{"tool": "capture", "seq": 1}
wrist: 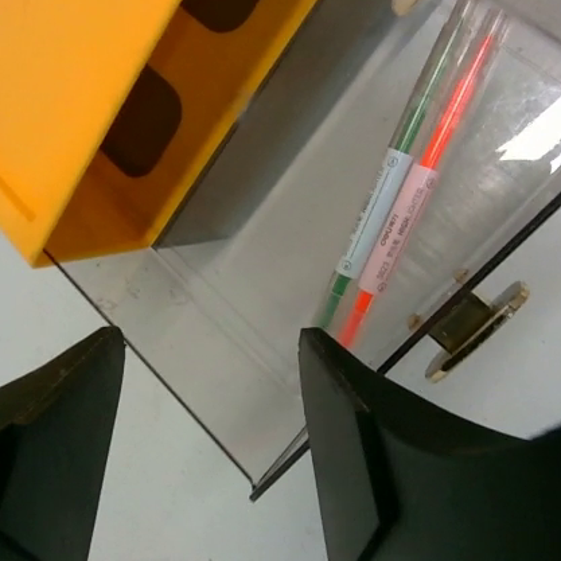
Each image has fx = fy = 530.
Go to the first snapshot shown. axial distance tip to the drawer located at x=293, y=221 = 13.5 centimetres
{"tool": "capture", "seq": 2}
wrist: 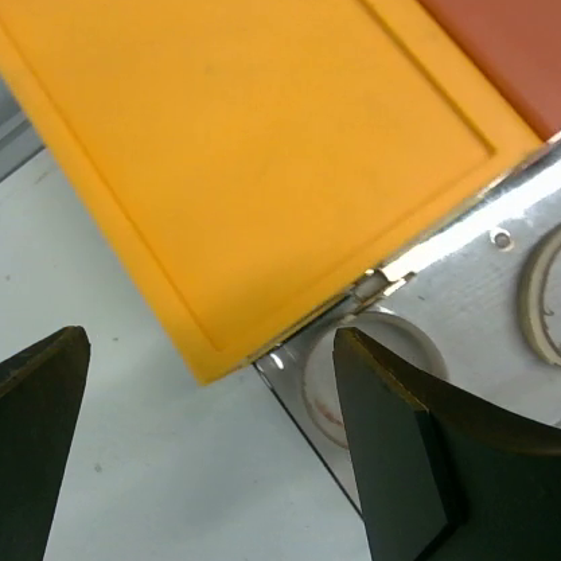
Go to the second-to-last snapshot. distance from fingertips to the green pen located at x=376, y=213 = 8.0 centimetres
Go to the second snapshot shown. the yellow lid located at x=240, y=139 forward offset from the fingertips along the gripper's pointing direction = 10.7 centimetres
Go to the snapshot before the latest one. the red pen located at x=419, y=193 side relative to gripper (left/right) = right
